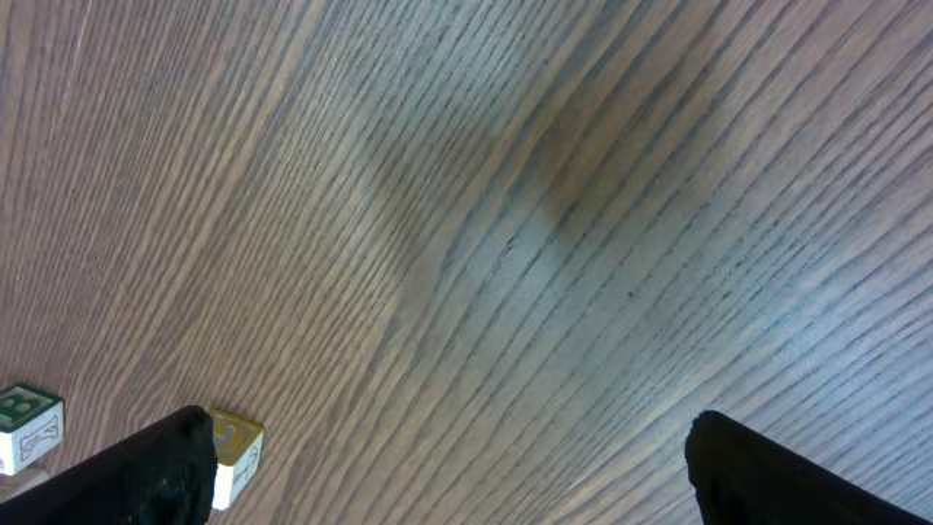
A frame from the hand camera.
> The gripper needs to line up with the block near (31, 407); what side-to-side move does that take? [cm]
Left by 23.9 cm
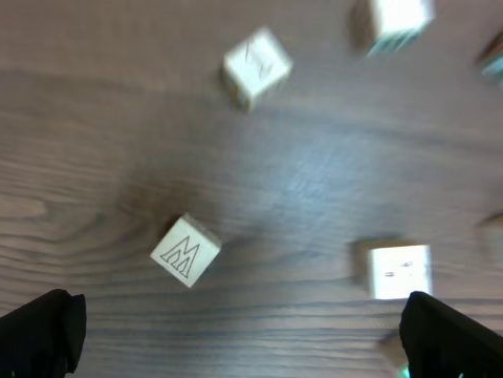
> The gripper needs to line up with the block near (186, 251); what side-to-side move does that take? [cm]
Left by 2.5 cm
